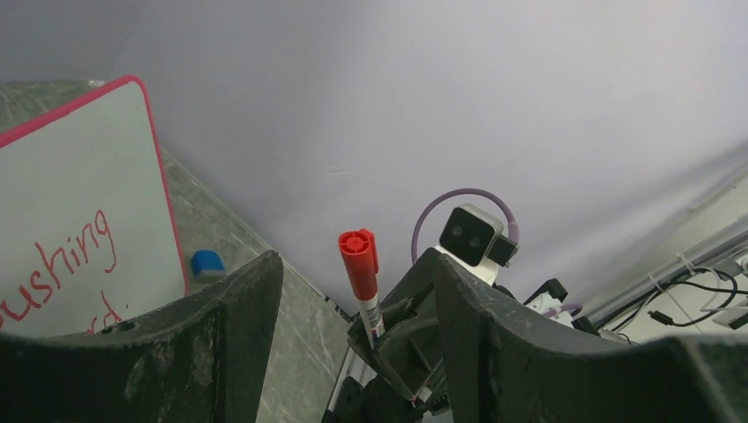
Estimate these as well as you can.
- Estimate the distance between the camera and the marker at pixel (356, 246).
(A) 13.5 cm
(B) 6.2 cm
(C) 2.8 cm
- (A)
